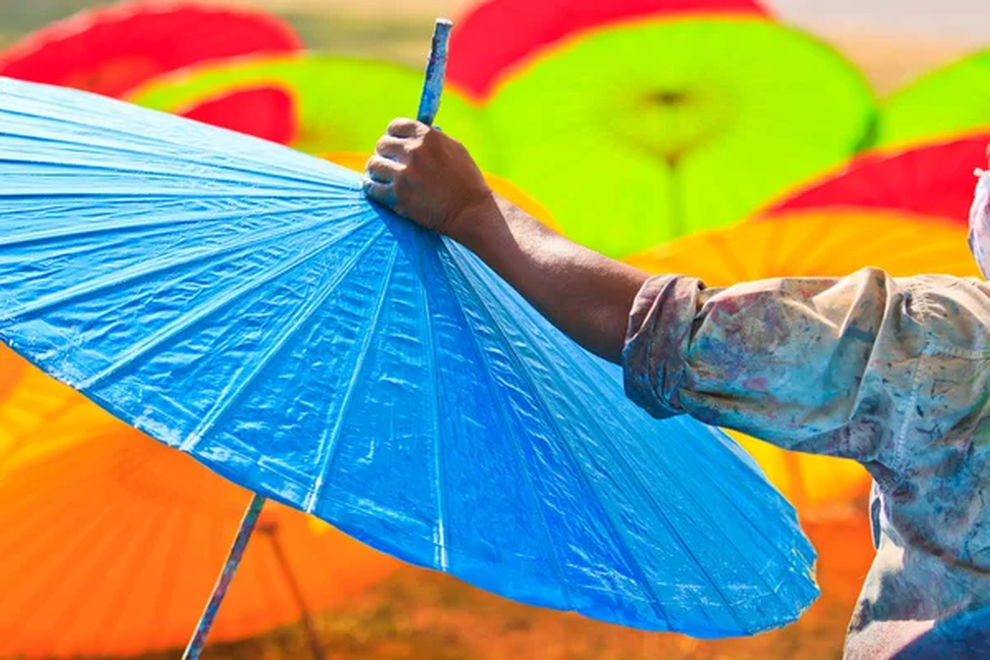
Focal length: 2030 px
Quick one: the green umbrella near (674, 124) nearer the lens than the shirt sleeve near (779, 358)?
No.
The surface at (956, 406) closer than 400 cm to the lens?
Yes.
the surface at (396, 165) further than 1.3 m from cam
Yes.
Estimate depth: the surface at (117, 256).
Roughly 217.5 cm.
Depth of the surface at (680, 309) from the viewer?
Looks like 204.8 cm.
